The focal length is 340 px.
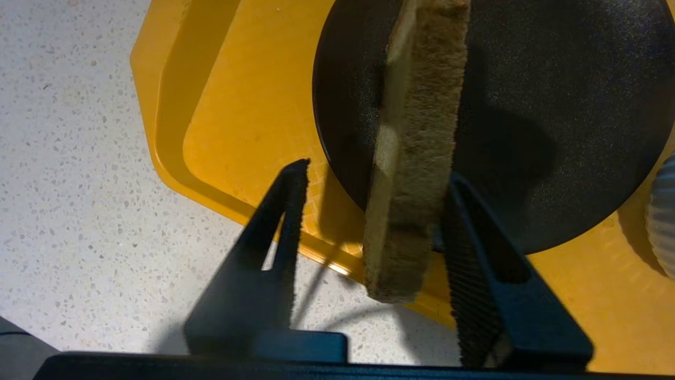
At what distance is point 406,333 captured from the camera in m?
0.235

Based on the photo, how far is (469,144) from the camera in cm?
21.0

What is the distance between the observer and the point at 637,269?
218 mm

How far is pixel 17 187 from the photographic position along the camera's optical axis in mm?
261

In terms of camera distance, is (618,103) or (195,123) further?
(195,123)

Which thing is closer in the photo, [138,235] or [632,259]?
[632,259]

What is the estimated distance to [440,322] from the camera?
217 millimetres

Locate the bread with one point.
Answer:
[417, 158]

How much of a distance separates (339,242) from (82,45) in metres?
0.236

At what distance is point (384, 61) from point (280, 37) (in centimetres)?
7.6

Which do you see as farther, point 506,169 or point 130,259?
point 130,259

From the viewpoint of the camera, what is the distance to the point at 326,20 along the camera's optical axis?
8.20 inches

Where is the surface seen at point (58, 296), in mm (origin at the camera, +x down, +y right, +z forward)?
(82, -218, 262)

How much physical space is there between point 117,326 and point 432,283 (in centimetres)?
23.6

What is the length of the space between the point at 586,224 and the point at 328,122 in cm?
16.5

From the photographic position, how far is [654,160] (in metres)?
0.193

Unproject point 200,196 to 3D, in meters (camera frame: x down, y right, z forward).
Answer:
(0.004, -0.094, 0.231)

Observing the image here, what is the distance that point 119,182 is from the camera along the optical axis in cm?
25.2
